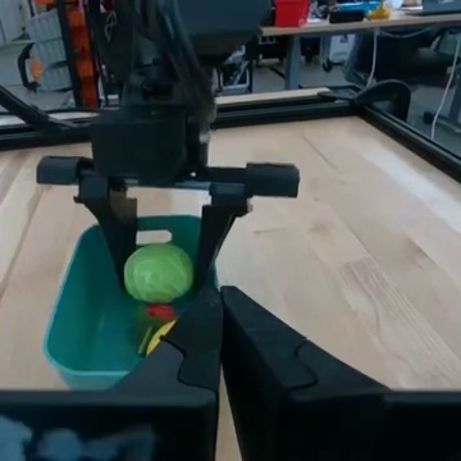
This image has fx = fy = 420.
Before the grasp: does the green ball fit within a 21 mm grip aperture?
Nope.
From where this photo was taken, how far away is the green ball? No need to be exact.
About 289 mm.
